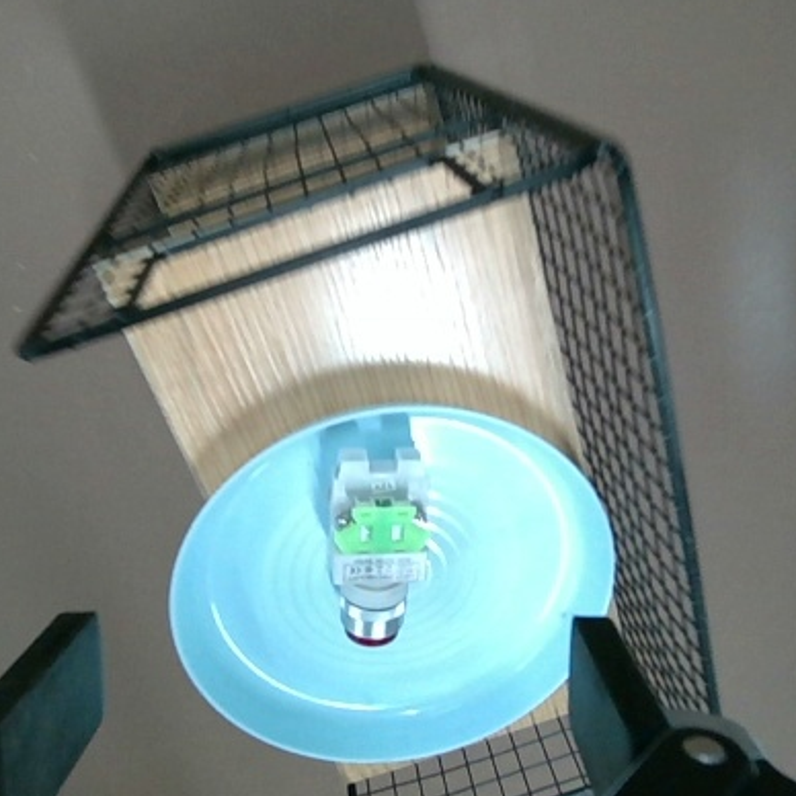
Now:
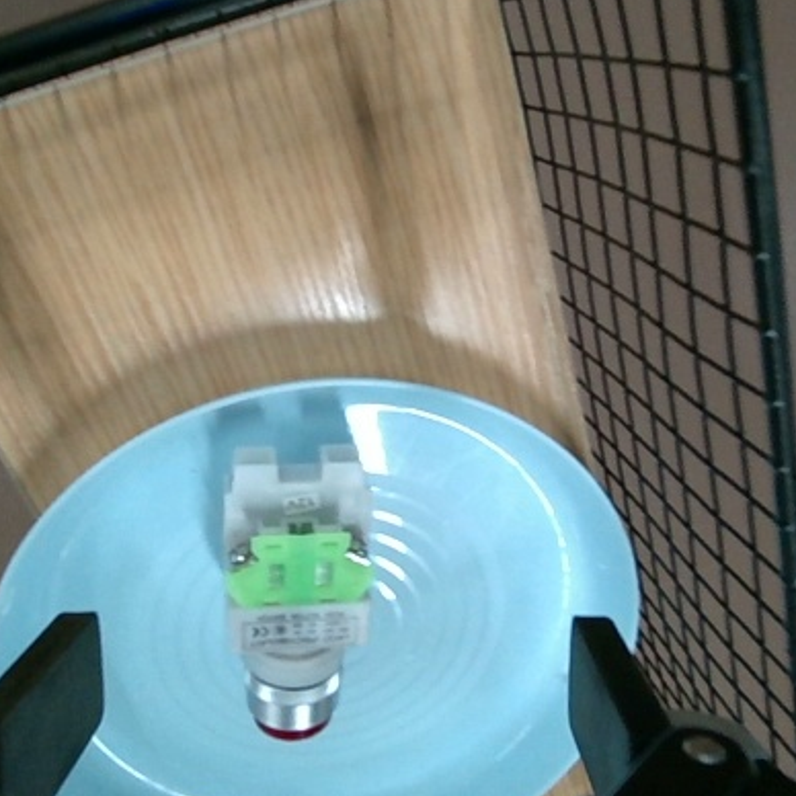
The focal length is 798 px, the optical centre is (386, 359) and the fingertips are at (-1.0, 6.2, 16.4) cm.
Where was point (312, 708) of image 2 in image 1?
[386, 624]
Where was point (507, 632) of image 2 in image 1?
[522, 581]
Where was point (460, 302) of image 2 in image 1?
[491, 352]
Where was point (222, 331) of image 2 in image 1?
[331, 370]
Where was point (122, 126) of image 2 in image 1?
[275, 248]
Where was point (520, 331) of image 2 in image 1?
[531, 371]
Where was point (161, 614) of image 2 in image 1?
[282, 558]
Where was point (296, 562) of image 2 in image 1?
[380, 525]
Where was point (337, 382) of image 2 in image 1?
[407, 408]
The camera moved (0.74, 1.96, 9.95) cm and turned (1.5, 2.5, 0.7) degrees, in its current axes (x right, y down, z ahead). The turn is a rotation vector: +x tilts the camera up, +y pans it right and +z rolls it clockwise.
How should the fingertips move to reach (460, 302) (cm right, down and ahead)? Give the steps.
Same point in image 1: (491, 352)
Lens distortion: small
Without the rotation = (491, 352) rotated by (-1.5, -2.5, -0.7) degrees = (456, 372)
Disparity in y = 372 − 302 = 70 px
Pixels from centre = 372 − 359 = 13 px
Depth = (focal length × move down − pixels from centre × move ahead) ÷ disparity = (798 × 1.96 − 13 × 9.95) ÷ 70 = (1564.08 − 129.35) ÷ 70 = 1434.73 ÷ 70 = 20.5 cm
Right of the camera = (x − centre x) × depth ÷ focal length = (460 − 386) × 20.5 ÷ 798 = 1.9 cm
Down from the camera = (y − centre y) × depth ÷ focal length = (302 − 359) × 20.5 ÷ 798 = -1.5 cm
From the fingertips = (right, down, depth) − fingertips = (1.9, -1.5, 20.5) − (-1.0, 6.2, 16.4) = (2.9, -7.7, 4.1) cm
Between the fingers? no
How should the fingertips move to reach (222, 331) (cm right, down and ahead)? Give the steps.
Same point in image 1: (331, 370)
Lens distortion: small
Without the rotation = (331, 370) rotated by (-1.5, -2.5, -0.7) degrees = (296, 392)
Disparity in x = 296 − 222 = 74 px
Pixels from centre = 296 − 386 = -90 px
Depth = (focal length × move right − pixels from centre × move ahead) ÷ disparity = (798 × 0.74 − (-90) × 9.95) ÷ 74 = (590.52 − (-895.5)) ÷ 74 = 1486.02 ÷ 74 = 20.1 cm
Right of the camera = (x − centre x) × depth ÷ focal length = (222 − 386) × 20.1 ÷ 798 = -4.1 cm
Down from the camera = (y − centre y) × depth ÷ focal length = (331 − 359) × 20.1 ÷ 798 = -0.7 cm
From the fingertips = (right, down, depth) − fingertips = (-4.1, -0.7, 20.1) − (-1.0, 6.2, 16.4) = (-3.1, -6.9, 3.7) cm
Between the fingers? no
